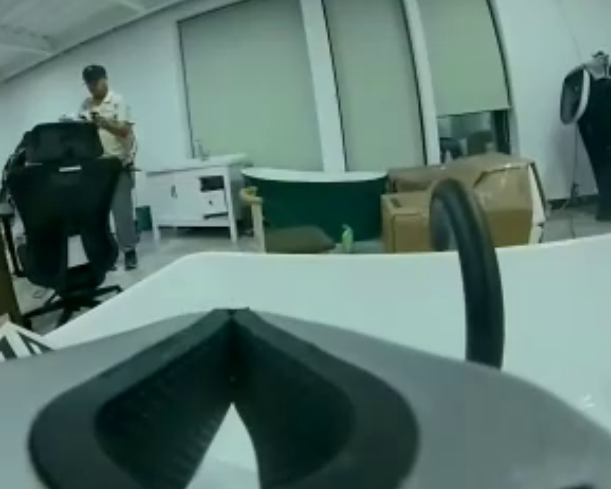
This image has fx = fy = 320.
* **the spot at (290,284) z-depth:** 99 centimetres
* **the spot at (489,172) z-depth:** 164 centimetres
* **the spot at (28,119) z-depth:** 365 centimetres
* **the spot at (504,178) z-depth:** 162 centimetres
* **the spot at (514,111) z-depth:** 271 centimetres
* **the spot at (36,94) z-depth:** 349 centimetres
